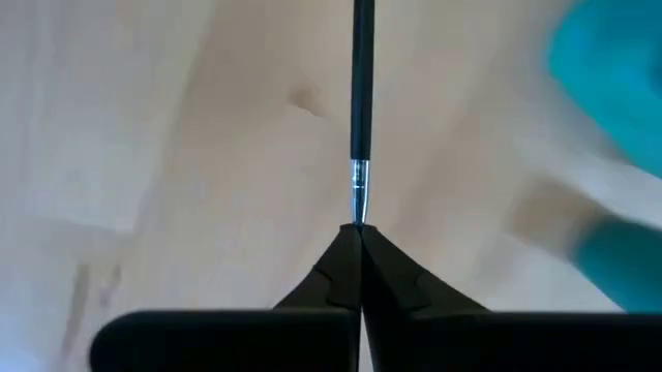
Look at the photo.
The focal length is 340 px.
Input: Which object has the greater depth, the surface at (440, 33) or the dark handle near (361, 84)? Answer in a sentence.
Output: Checking the surface at (440, 33) against the dark handle near (361, 84), the farther from the camera turns out to be the surface at (440, 33).
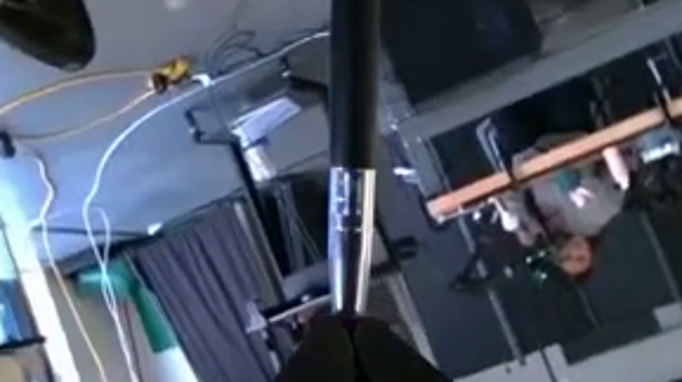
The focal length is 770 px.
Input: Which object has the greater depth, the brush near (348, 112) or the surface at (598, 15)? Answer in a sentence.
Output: Checking the brush near (348, 112) against the surface at (598, 15), the farther from the camera turns out to be the surface at (598, 15).
